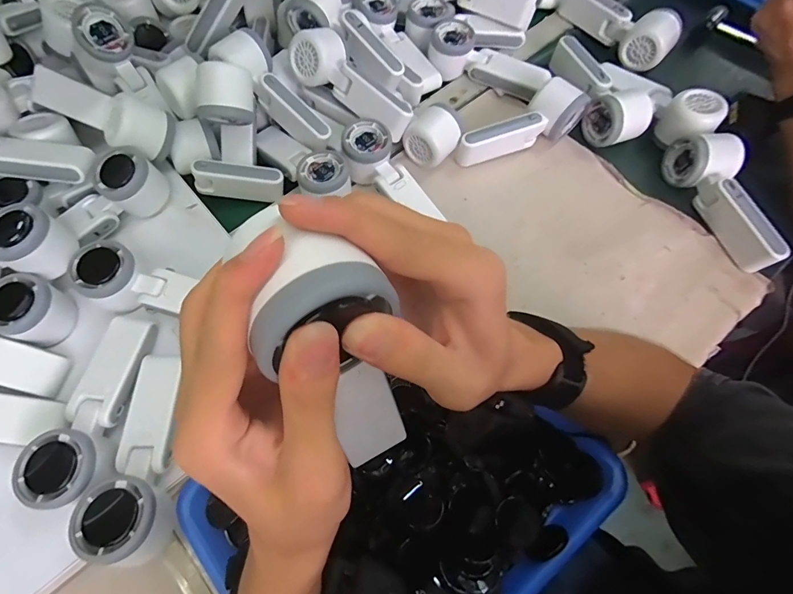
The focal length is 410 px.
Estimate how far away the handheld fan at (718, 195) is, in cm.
46.6
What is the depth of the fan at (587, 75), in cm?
53.2
